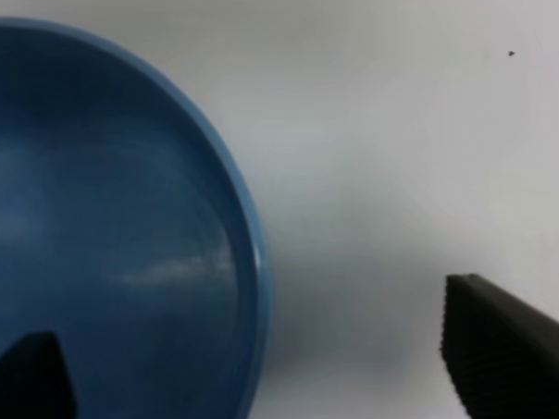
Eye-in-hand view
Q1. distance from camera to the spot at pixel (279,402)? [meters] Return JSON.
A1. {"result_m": 0.162}

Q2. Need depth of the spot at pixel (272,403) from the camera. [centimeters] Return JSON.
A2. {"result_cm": 16.2}

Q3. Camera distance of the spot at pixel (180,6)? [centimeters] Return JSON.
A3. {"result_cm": 18.5}

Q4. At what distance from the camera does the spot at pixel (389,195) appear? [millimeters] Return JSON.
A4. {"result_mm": 169}

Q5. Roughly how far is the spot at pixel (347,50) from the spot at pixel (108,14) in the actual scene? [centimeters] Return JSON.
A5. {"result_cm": 8.0}

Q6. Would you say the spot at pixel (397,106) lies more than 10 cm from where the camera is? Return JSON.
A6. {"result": true}

